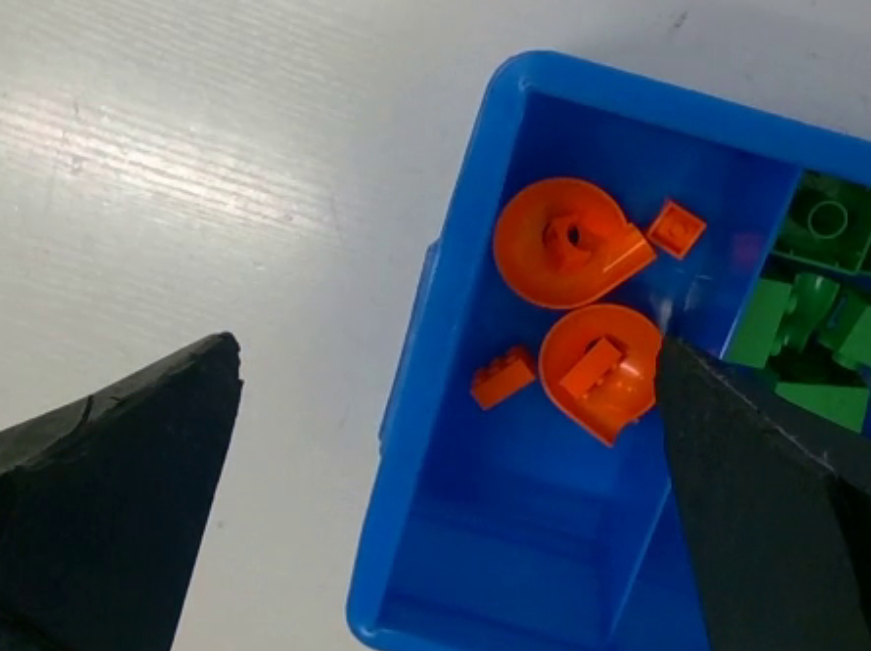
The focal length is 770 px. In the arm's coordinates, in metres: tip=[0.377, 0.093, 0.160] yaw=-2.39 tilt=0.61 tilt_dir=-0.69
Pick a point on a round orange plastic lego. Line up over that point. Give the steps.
Round orange plastic lego: pixel (597, 358)
Going straight down, the gripper lands at: (474, 264)
Error right in the image ≈ 0.039 m
Error up in the image ≈ -0.053 m
Image right, in the arm's axes = (cos(yaw), sin(yaw)) = (cos(-2.39), sin(-2.39)) = (-0.731, -0.683)
Image up, in the arm's axes = (-sin(yaw), cos(yaw)) = (0.683, -0.731)
Move = error right × image right + error up × image up = 0.039 × (-0.731, -0.683) + (-0.053) × (0.683, -0.731) = (-0.065, 0.012) m
New position = tip + move = (0.377, 0.093) + (-0.065, 0.012) = (0.312, 0.105) m
Length of the move = √((-0.065)² + 0.012²) = 0.066 m
Lined up already (within 0.02 m)? 0.066 ≥ 0.02, so no
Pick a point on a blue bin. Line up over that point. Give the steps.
Blue bin: pixel (523, 565)
Going straight down, the gripper lands at: (474, 264)
Error right in the image ≈ 0.014 m
Error up in the image ≈ -0.134 m
Image right, in the arm's axes = (cos(yaw), sin(yaw)) = (cos(-2.39), sin(-2.39)) = (-0.731, -0.683)
Image up, in the arm's axes = (-sin(yaw), cos(yaw)) = (0.683, -0.731)
Move = error right × image right + error up × image up = 0.014 × (-0.731, -0.683) + (-0.134) × (0.683, -0.731) = (-0.102, 0.088) m
New position = tip + move = (0.377, 0.093) + (-0.102, 0.088) = (0.275, 0.181) m
Length of the move = √((-0.102)² + 0.088²) = 0.135 m
Lined up already (within 0.02 m)? 0.135 ≥ 0.02, so no
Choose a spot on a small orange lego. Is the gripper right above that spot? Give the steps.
Small orange lego: pixel (676, 231)
Going straight down, the gripper lands at: (474, 264)
Error right in the image ≈ 0.065 m
Error up in the image ≈ -0.006 m (as if seen from straight overhead; perspective puts the point's pixel above the landing spot)
Image right, in the arm's axes = (cos(yaw), sin(yaw)) = (cos(-2.39), sin(-2.39)) = (-0.731, -0.683)
Image up, in the arm's axes = (-sin(yaw), cos(yaw)) = (0.683, -0.731)
Move = error right × image right + error up × image up = 0.065 × (-0.731, -0.683) + (-0.006) × (0.683, -0.731) = (-0.052, -0.040) m
New position = tip + move = (0.377, 0.093) + (-0.052, -0.040) = (0.325, 0.053) m
Length of the move = √((-0.052)² + (-0.040)²) = 0.066 m
Lined up (within 0.02 m)? 0.066 ≥ 0.02, so no
